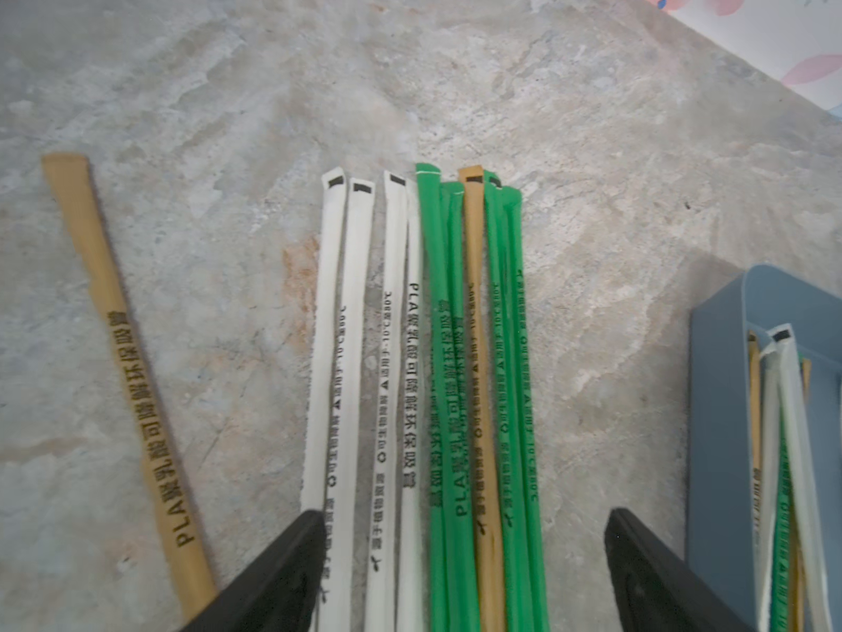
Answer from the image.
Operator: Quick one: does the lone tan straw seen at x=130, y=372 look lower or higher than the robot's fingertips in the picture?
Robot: higher
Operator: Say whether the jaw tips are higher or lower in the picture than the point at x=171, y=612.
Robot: higher
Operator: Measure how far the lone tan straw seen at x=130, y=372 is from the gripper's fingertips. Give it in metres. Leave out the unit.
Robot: 0.143
